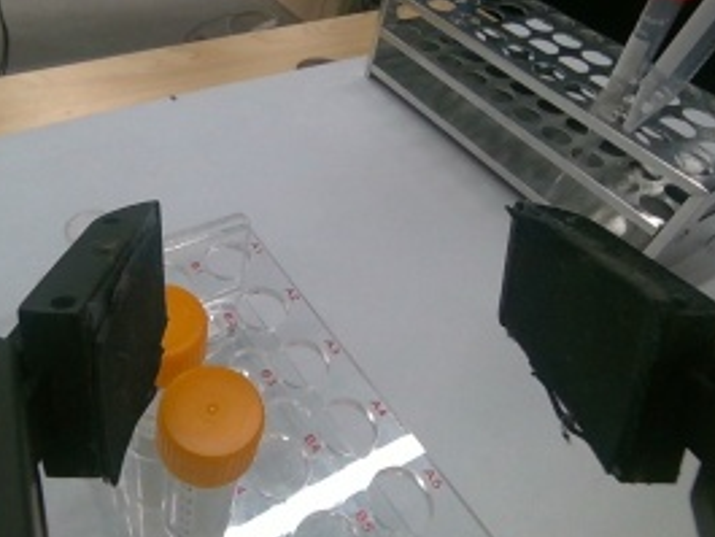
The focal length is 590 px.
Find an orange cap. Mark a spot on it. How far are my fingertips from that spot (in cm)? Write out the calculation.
Where the fingertips would meet: at (328, 268), depth ≈ 11.2 cm
Orange cap: at (209, 416), depth ≈ 10.9 cm
Ahead = object depth − fingertip depth = 10.9 − 11.2 = -0.3 cm
Right of the fingertips ≈ -2.2 cm
Down from the fingertips ≈ 2.8 cm
Total distance = √(ahead² + right² + down²) = √((-0.3)² + (-2.2)² + 2.8²) = 3.6 cm
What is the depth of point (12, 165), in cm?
33.1
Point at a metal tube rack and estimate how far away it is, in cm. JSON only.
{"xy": [495, 55], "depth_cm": 34.9}
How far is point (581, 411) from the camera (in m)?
0.085
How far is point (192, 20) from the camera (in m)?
2.000
